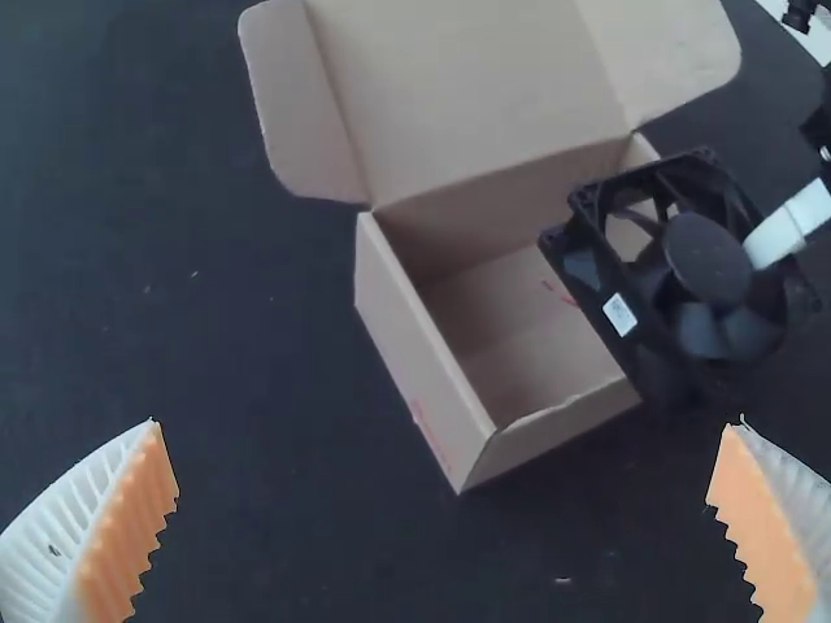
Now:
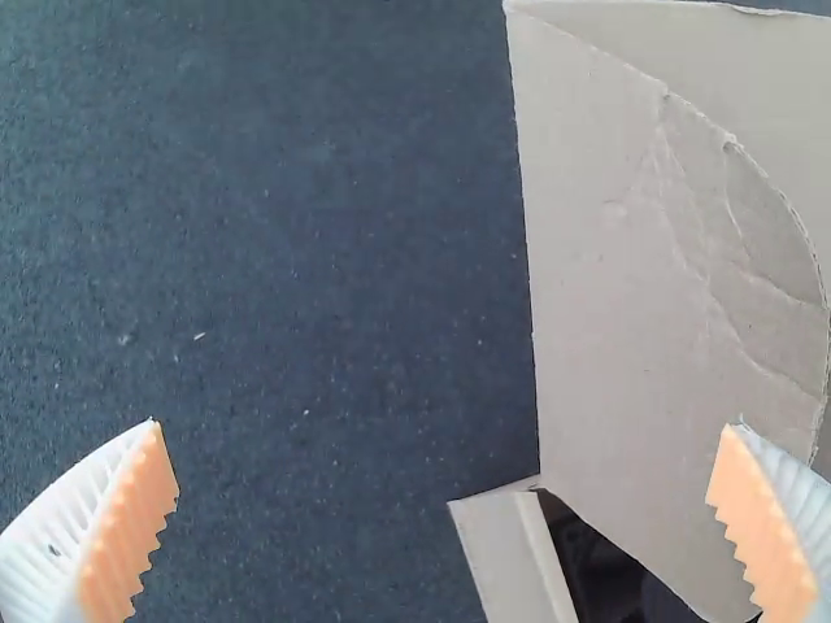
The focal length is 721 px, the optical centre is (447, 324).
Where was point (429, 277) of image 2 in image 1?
[332, 208]
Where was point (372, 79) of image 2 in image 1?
hidden
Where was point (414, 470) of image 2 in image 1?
[349, 315]
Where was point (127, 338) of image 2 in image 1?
[149, 287]
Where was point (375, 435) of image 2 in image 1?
[319, 301]
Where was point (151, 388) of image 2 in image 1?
[170, 311]
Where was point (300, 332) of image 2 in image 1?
[258, 256]
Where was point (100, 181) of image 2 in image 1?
[111, 209]
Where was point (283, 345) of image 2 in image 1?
[249, 266]
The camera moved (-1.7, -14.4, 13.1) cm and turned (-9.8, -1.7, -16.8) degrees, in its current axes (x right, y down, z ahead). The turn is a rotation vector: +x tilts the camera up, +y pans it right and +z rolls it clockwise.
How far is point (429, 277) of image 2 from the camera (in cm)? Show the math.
In image 1: (332, 208)
Lens distortion: small
Without the rotation = (332, 208) rotated by (9.8, 1.7, 16.8) degrees = (407, 52)
Parallax in y = 52 - 277 = -225 px
Pixels from centre = 52 - 324 = -272 px
Depth = (focal length × move down - pixels from centre × move ahead) / parallax = (721 × (-14.4) - (-272) × 13.1) / (-225) = (-10382.4 - (-3563.2)) / (-225) = -6819.2 / (-225) = 30.3 cm
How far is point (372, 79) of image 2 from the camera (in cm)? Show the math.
In image 1: hidden, so can't triangulate
Estimated depth ≈ 31.7 cm
